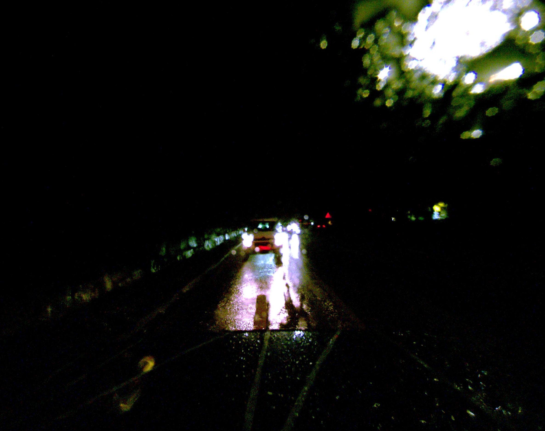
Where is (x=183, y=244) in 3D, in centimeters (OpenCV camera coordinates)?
(-322, 105, 748)

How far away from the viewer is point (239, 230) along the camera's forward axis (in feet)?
74.1

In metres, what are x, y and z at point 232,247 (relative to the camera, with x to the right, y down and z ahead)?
(-2.49, 1.98, 12.87)

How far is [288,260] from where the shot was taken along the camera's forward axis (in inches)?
358

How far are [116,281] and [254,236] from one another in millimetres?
5910

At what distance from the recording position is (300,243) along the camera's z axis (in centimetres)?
1592

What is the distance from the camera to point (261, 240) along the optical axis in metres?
8.98

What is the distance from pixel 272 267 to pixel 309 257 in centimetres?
252

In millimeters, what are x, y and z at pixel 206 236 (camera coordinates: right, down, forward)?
(-3302, 1066, 10409)

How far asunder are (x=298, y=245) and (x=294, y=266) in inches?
255

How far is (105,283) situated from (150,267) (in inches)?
60.1

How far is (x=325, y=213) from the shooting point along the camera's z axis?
2903cm

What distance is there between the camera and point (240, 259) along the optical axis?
931 cm

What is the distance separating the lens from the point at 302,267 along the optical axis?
7.48 meters

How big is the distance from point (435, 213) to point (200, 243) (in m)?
82.8

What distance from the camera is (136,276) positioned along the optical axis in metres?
4.69

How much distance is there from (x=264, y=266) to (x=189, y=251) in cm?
297

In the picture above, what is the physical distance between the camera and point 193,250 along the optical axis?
8.48m
